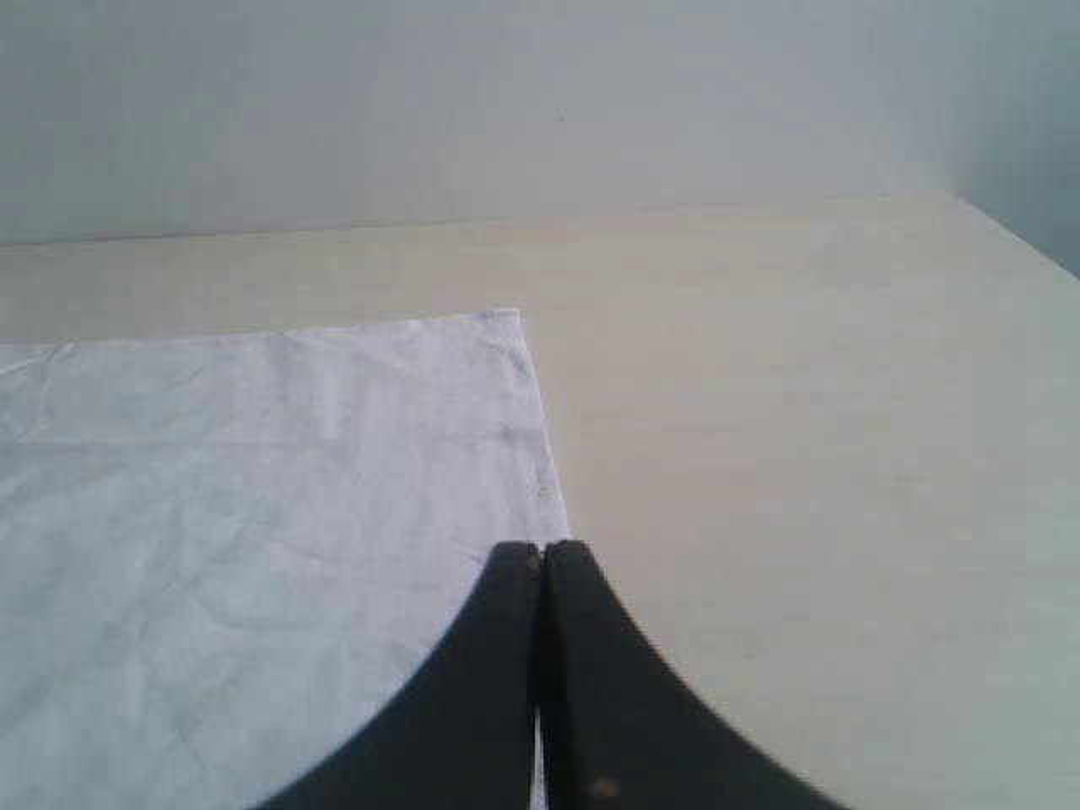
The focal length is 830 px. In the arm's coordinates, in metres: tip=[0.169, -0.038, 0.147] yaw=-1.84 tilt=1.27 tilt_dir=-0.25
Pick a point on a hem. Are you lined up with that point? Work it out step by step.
Hem: pixel (549, 456)
Where the gripper would land if it went straight down: below the picture
Offset right in the picture ≈ 0.002 m
Offset up in the picture ≈ 0.232 m
Picture right, in the arm's axes = (cos(yaw), sin(yaw)) = (cos(-1.84), sin(-1.84)) = (-0.266, -0.964)
Picture up, in the arm's axes = (-sin(yaw), cos(yaw)) = (0.964, -0.266)
Move = offset right × picture right + offset up × picture up = 0.002 × (-0.266, -0.964) + 0.232 × (0.964, -0.266) = (0.223, -0.064) m
Target = tip + move = (0.169, -0.038) + (0.223, -0.064) = (0.392, -0.102) m
Length of the move = √(0.223² + (-0.064)²) = 0.232 m
Lined up (within 0.02 m)? 0.232 ≥ 0.02, so no
